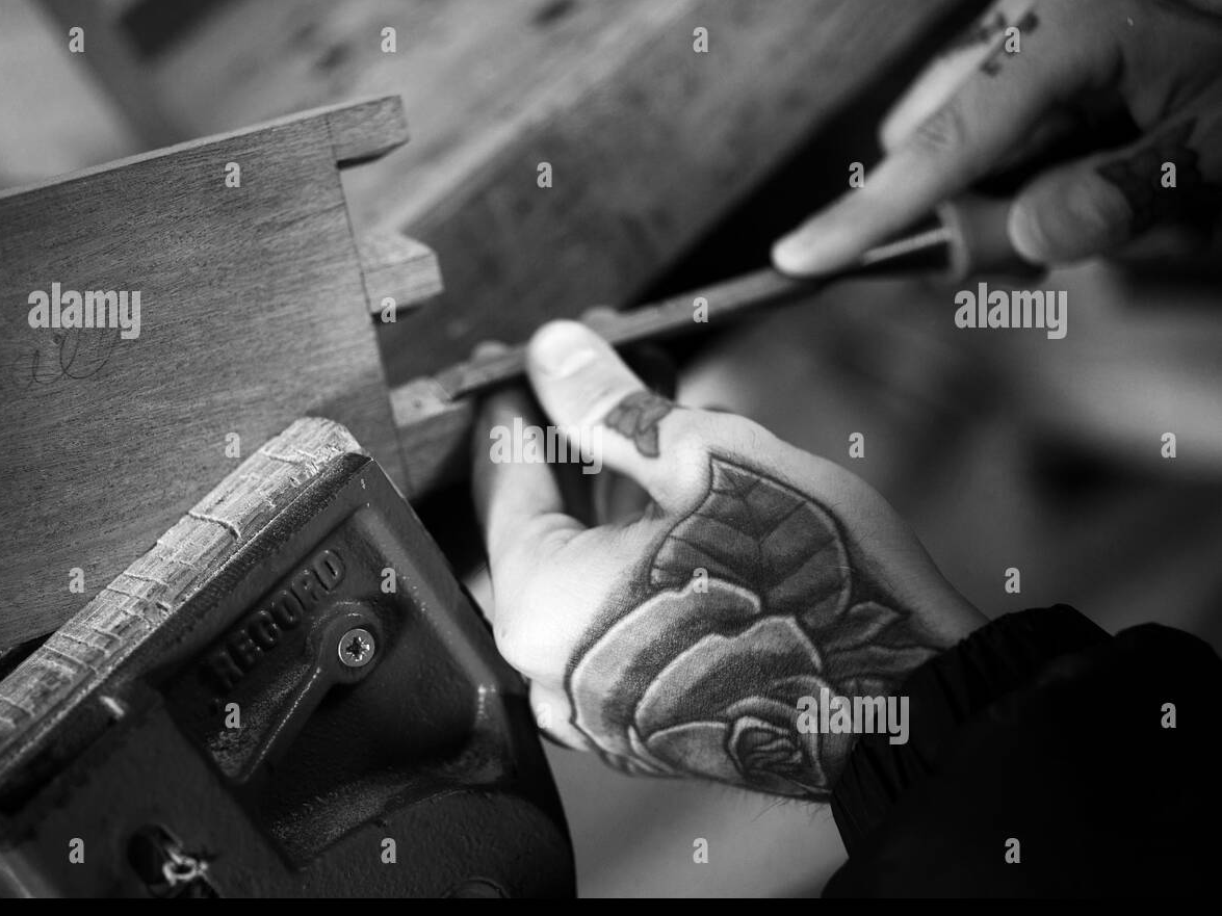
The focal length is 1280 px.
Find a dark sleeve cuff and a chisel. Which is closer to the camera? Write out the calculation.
Dark sleeve cuff: pixel (951, 708), depth ~ 32.8 cm
Chisel: pixel (916, 252), depth ~ 46.7 cm
Comparison: 32.8 < 46.7
Closer: dark sleeve cuff
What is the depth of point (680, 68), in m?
0.473
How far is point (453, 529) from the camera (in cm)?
42.5
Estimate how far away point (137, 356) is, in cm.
31.8
